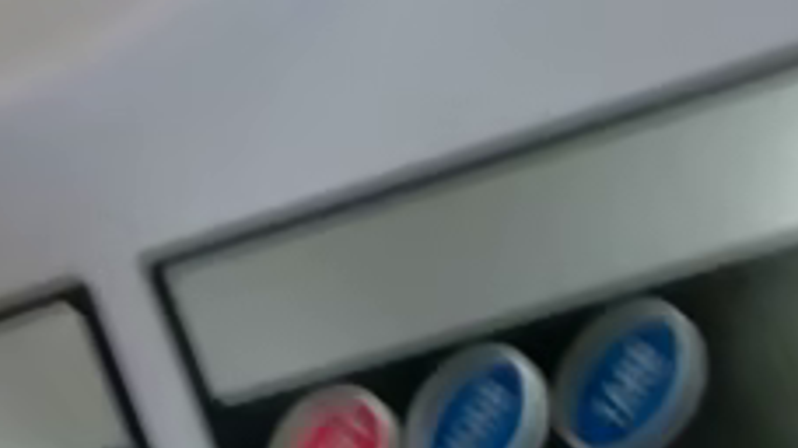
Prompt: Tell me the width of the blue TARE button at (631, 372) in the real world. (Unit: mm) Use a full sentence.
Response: A grasp on the blue TARE button at (631, 372) requires a jaw opening of about 16 millimetres.

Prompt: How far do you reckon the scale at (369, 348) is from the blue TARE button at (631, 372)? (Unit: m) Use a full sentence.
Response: The 3D distance between the scale at (369, 348) and the blue TARE button at (631, 372) comes to 0.024 metres.

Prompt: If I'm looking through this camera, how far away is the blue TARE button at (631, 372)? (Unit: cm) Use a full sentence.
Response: In this image, the depth of the blue TARE button at (631, 372) is roughly 10.5 centimetres.

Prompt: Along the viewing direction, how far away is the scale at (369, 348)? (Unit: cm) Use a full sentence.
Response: The distance from the camera to the scale at (369, 348) is 10.7 centimetres.

